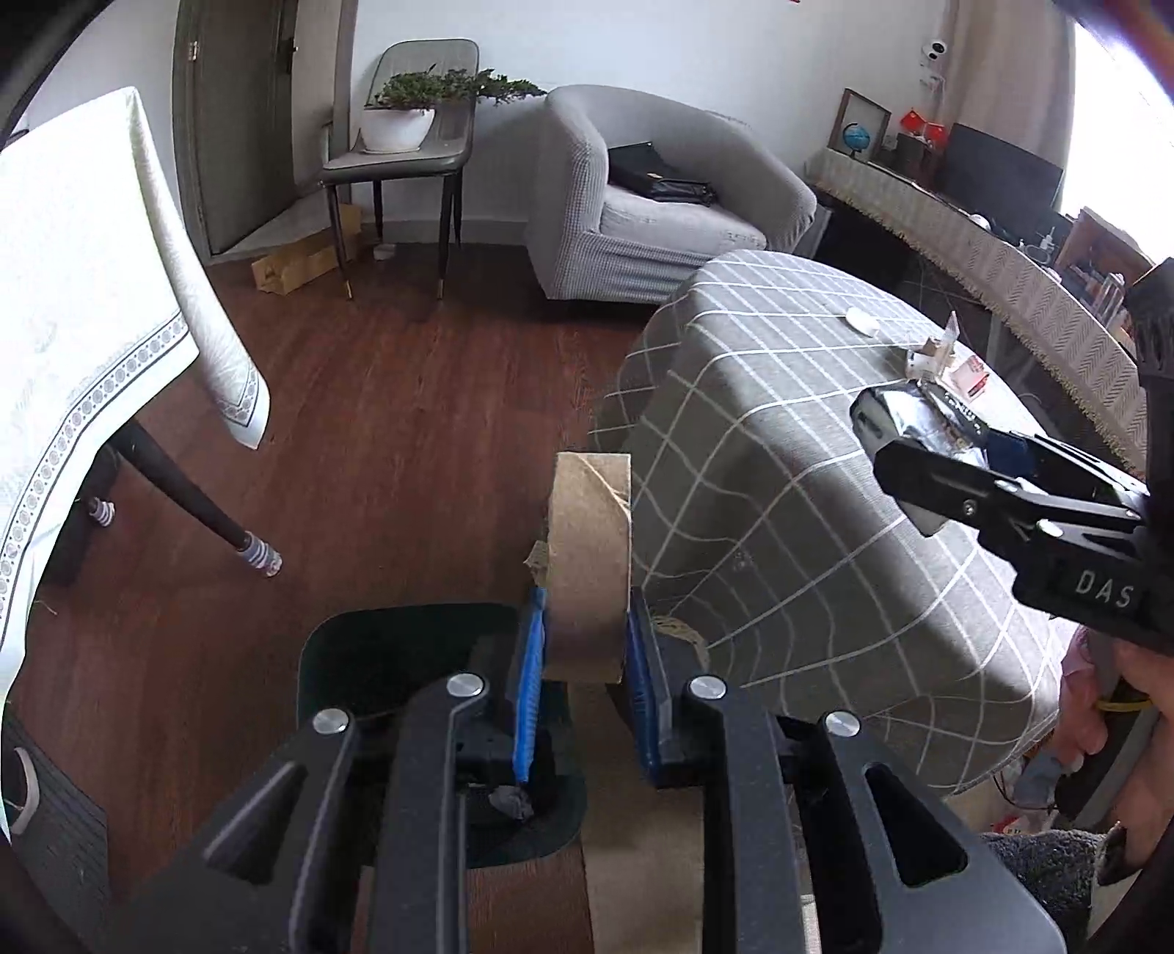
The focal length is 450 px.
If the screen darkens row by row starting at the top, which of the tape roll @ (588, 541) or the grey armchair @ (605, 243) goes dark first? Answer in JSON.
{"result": "the grey armchair"}

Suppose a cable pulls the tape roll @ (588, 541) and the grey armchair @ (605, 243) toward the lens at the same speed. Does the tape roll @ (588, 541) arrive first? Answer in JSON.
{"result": "yes"}

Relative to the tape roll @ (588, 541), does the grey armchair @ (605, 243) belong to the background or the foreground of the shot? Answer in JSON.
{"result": "the background"}

